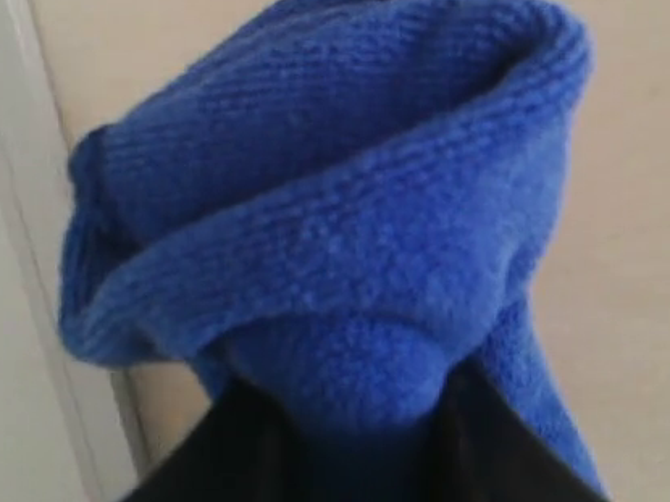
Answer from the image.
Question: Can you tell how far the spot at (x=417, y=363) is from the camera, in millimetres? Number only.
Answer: 86

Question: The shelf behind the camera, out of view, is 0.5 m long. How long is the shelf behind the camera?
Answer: 0.5 m

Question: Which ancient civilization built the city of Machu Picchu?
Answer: The Inca

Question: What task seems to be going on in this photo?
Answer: The gripper seems to be picking up or moving a cloth.

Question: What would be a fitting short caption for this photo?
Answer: Blue cloth bunched up at a gripper

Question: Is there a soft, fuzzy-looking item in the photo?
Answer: Yes, there is a soft, fuzzy-looking item in the middle of the photo.

